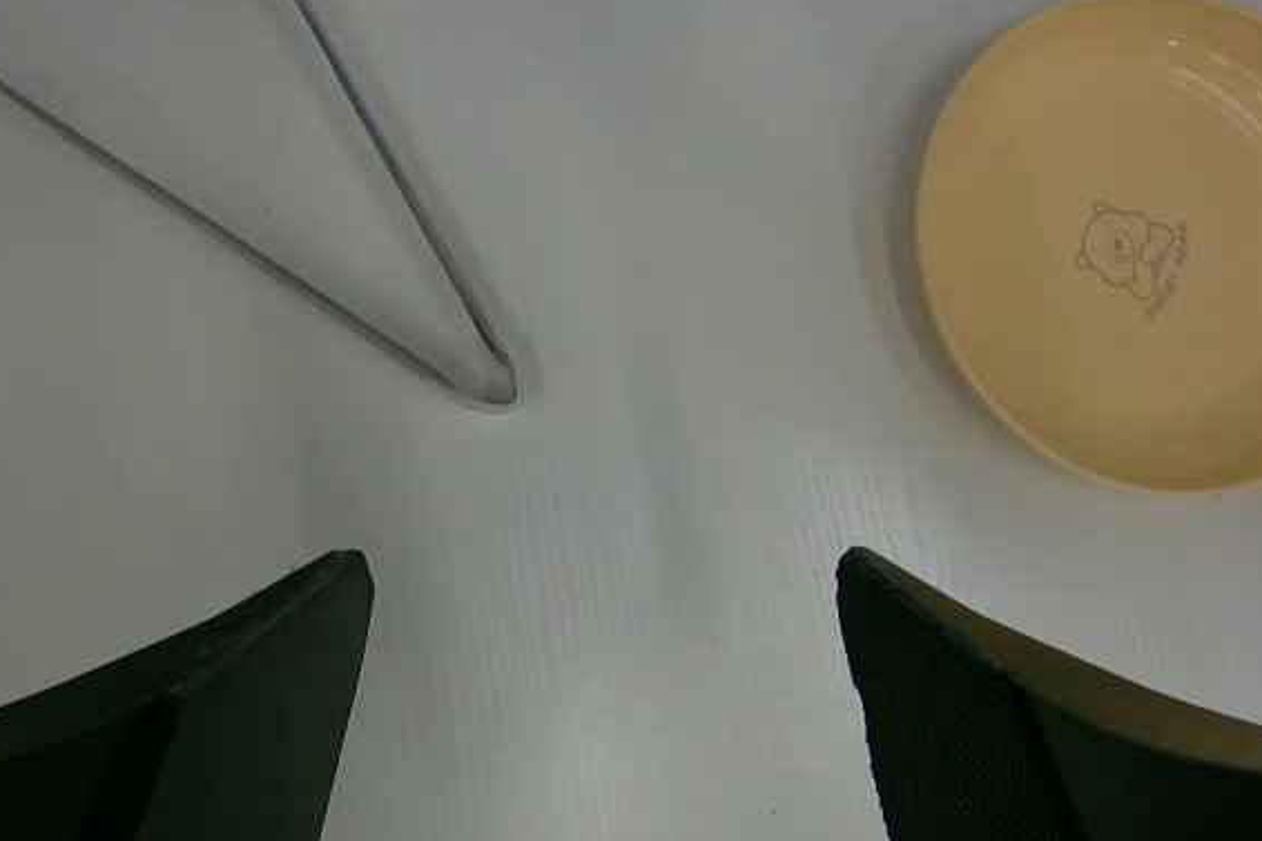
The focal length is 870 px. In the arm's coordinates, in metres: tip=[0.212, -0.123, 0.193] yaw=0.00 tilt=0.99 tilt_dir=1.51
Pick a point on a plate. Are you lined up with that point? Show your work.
Plate: pixel (1107, 190)
Where the gripper would land if lowered straight down: (559, 567)
Gap right in the picture ≈ 0.223 m
Gap up in the picture ≈ 0.151 m
Picture right, in the arm's axes = (cos(yaw), sin(yaw)) = (cos(0.00), sin(0.00)) = (1.000, 0.000)
Picture up, in the arm's axes = (-sin(yaw), cos(yaw)) = (0.000, 1.000)
Move = gap right * picture right + gap up * picture up = 0.223 * (1.000, 0.000) + 0.151 * (0.000, 1.000) = (0.223, 0.151) m
New position = tip + move = (0.212, -0.123) + (0.223, 0.151) = (0.435, 0.028) m
Distance to move = sqrt(0.223^2 + 0.151^2) = 0.269 m
Lined up (within 0.02 m)? 0.269 >= 0.02, so no
